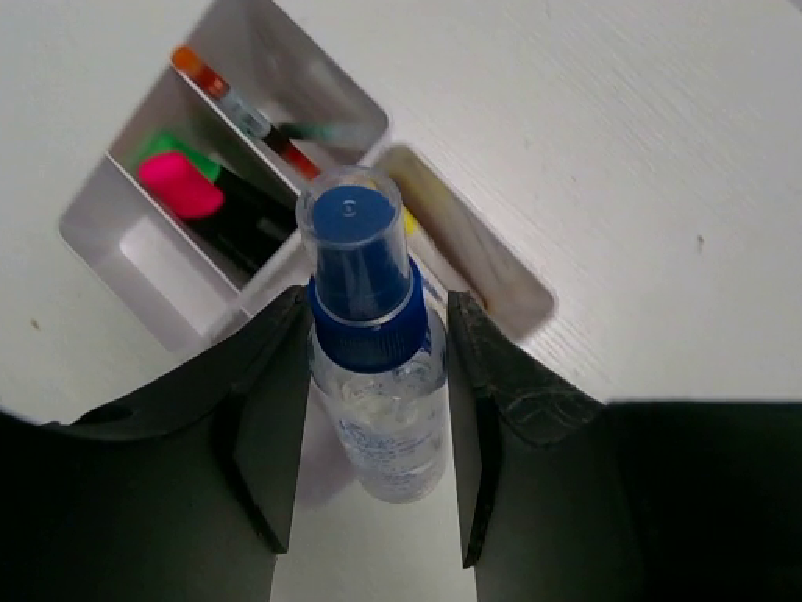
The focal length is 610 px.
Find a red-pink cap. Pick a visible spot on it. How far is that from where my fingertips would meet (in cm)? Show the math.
Where the fingertips would meet: pixel (379, 302), depth: about 14.9 cm
Red-pink cap: pixel (169, 173), depth: about 28.2 cm
Forward = object depth - fingertip depth = 28.2 - 14.9 = 13.3 cm
Right of the fingertips: about -10.2 cm
Down from the fingertips: about -4.4 cm
Total distance = sqrt(forward^2 + right^2 + down^2) = sqrt(13.3^2 + (-10.2)^2 + (-4.4)^2) = 17.3 cm
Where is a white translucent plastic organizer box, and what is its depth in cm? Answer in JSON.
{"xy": [183, 289], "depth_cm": 36.4}
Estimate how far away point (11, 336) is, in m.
0.360
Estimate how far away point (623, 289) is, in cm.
37.8
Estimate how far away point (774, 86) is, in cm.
40.0
